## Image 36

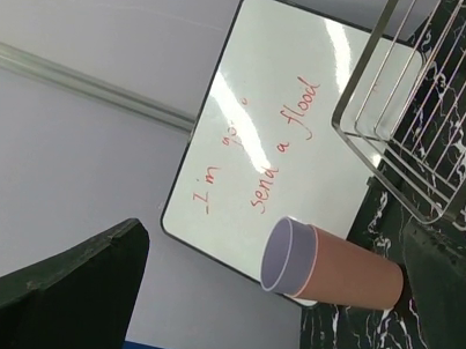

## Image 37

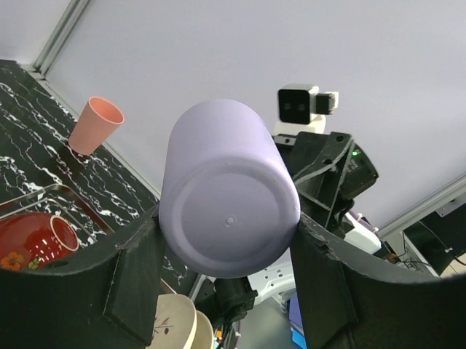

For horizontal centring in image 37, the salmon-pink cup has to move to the right.
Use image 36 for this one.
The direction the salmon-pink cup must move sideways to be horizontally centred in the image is left.
